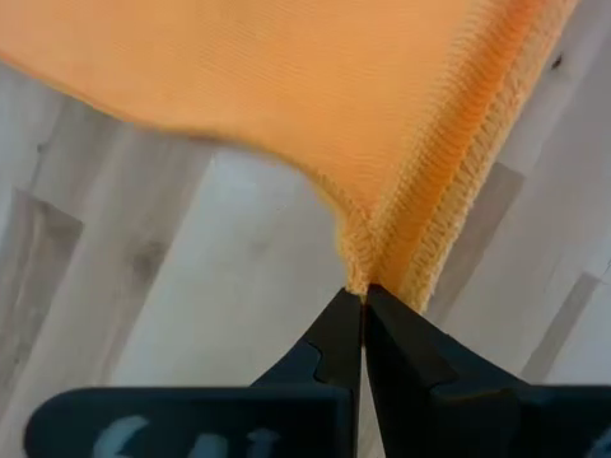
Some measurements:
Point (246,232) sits 0.199 m from the camera.
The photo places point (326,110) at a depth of 0.184 m.
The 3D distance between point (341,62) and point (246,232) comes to 0.088 m.
